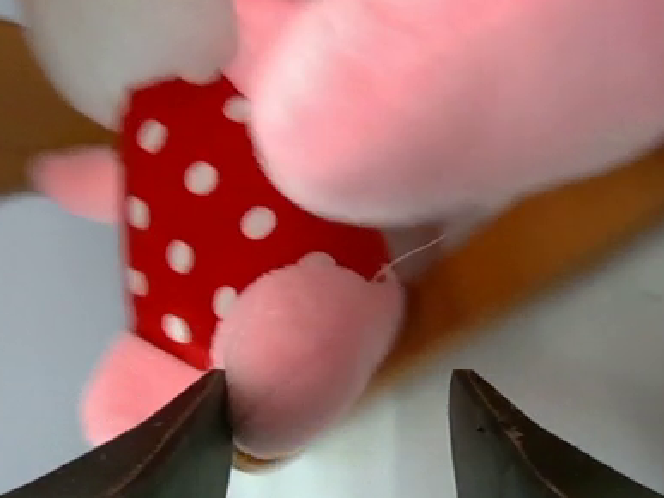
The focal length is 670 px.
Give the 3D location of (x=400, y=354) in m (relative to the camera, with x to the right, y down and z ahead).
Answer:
(0.019, 0.029, 0.183)

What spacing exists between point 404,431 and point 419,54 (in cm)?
14.2

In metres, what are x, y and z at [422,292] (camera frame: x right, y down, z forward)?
(0.023, 0.011, 0.170)

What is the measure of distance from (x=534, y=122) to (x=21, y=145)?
210 millimetres

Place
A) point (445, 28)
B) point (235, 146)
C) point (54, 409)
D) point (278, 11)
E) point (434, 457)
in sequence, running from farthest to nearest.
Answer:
point (54, 409), point (434, 457), point (235, 146), point (278, 11), point (445, 28)

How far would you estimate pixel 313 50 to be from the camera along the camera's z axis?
84 mm

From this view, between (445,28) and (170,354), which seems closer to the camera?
(445,28)

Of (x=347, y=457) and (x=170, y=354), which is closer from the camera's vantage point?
(x=170, y=354)

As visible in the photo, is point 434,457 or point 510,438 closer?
point 510,438

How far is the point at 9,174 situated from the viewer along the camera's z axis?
24.0 cm

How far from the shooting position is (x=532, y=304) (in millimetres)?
161

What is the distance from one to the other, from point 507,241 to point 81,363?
34.1 cm

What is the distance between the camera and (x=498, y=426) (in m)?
0.10

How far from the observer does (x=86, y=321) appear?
423 mm

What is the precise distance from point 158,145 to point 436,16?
108 millimetres

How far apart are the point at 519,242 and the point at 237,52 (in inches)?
3.01

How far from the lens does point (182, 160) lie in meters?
0.17

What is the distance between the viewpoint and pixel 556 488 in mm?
81

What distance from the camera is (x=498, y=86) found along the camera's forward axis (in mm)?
83

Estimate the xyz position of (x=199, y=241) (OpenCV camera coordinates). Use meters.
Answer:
(-0.032, -0.002, 0.167)

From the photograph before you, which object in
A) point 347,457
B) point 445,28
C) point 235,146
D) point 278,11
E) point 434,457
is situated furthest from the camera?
point 347,457

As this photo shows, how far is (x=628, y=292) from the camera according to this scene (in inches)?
5.44

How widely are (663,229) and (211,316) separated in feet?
0.34
